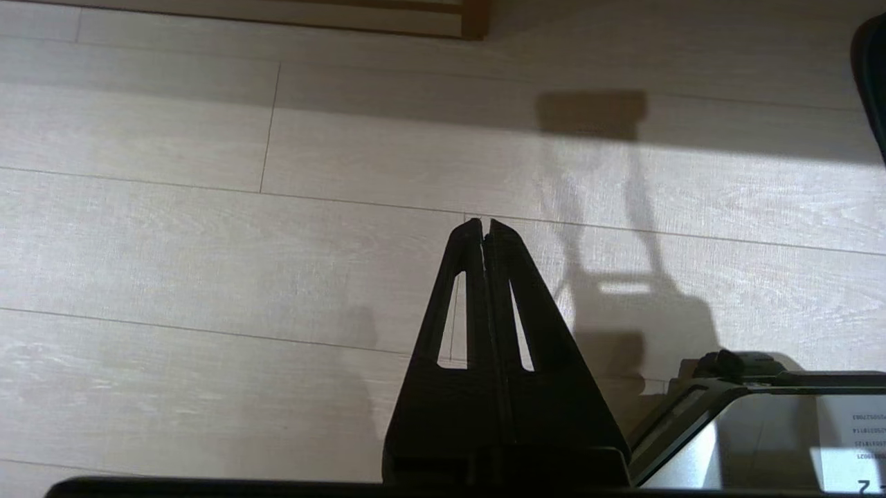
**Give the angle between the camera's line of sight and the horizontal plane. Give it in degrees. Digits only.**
84

